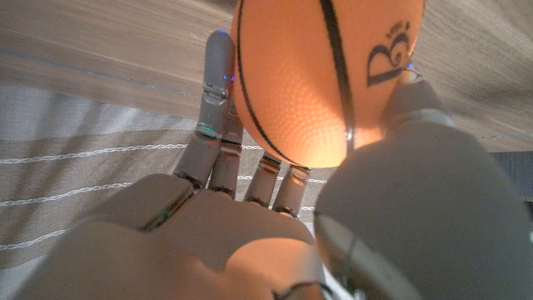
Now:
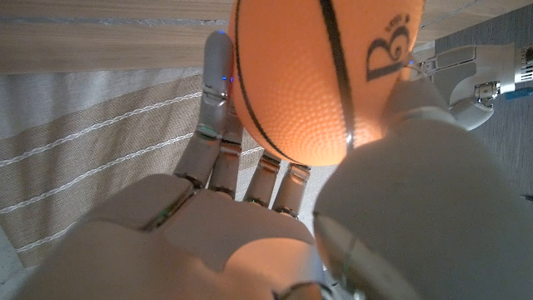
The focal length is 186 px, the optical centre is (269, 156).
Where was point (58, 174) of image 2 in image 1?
[55, 184]
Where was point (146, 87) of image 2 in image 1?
[165, 129]
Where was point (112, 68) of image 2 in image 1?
[143, 108]
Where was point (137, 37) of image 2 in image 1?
[172, 98]
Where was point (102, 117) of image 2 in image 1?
[117, 143]
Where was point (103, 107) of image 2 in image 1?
[122, 135]
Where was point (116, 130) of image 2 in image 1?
[124, 157]
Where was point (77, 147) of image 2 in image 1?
[83, 164]
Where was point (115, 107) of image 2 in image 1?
[131, 139]
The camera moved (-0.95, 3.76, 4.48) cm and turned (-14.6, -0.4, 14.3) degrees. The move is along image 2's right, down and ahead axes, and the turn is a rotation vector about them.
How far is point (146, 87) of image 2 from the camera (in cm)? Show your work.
In image 1: (165, 129)
Lens distortion: small, but non-square pixels can throw off triangulation
Estimated depth ≈ 55.1 cm
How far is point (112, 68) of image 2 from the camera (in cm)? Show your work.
In image 1: (143, 108)
Lens distortion: small, but non-square pixels can throw off triangulation
Estimated depth ≈ 49.4 cm
